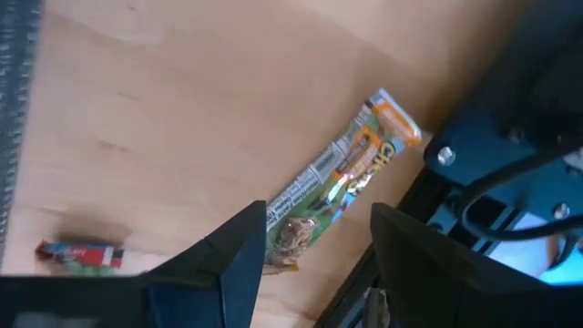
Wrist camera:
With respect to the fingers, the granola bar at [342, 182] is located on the right.
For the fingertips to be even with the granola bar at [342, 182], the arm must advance 5.5 centimetres.
